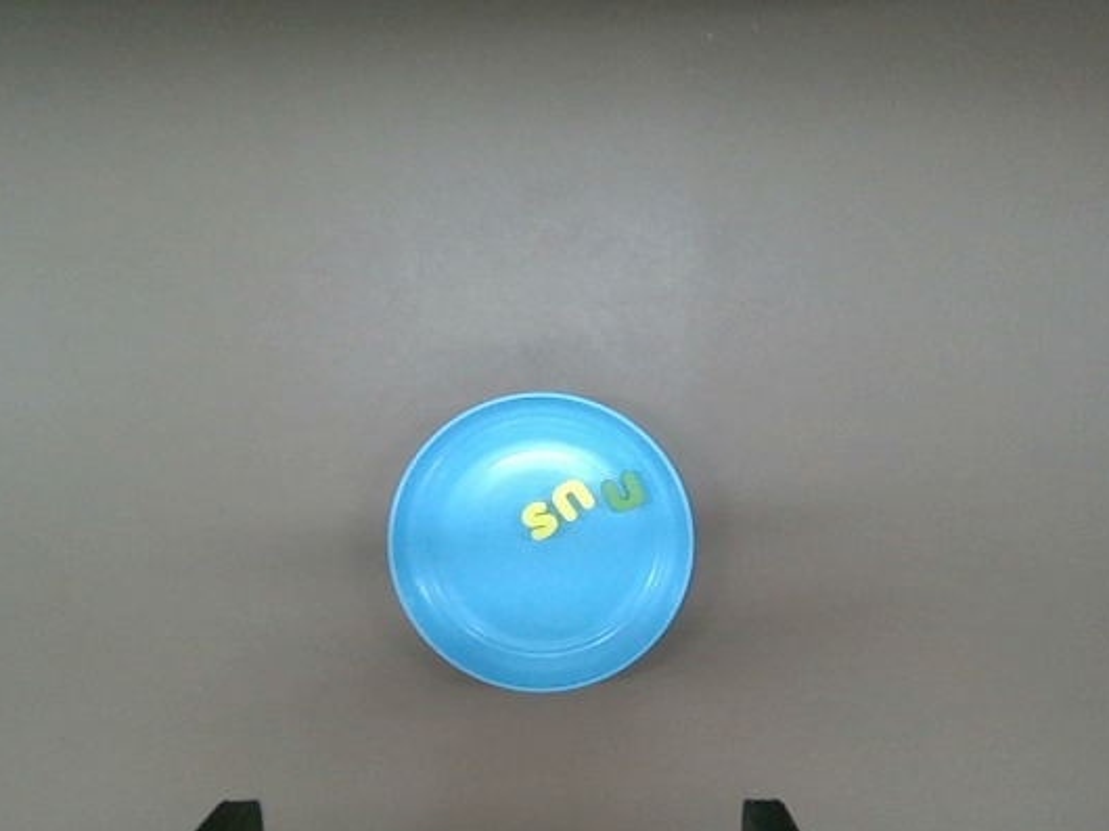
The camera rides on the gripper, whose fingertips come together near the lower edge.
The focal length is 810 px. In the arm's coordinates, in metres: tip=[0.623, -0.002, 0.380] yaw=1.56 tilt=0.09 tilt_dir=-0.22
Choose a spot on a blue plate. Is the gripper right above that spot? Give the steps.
Blue plate: pixel (542, 524)
Spot straight below the gripper: (551, 505)
Error right in the image ≈ -0.006 m
Error up in the image ≈ -0.012 m
Image right, in the arm's axes = (cos(yaw), sin(yaw)) = (cos(1.56), sin(1.56)) = (0.011, 1.000)
Image up, in the arm's axes = (-sin(yaw), cos(yaw)) = (-1.000, 0.011)
Move = error right * image right + error up * image up = -0.006 * (0.011, 1.000) + (-0.012) * (-1.000, 0.011) = (0.012, -0.006) m
Target = tip + move = (0.623, -0.002) + (0.012, -0.006) = (0.635, -0.008) m
Distance to move = sqrt(0.012^2 + (-0.006)^2) = 0.013 m
Lined up (within 0.02 m)? 0.013 < 0.02, so yes
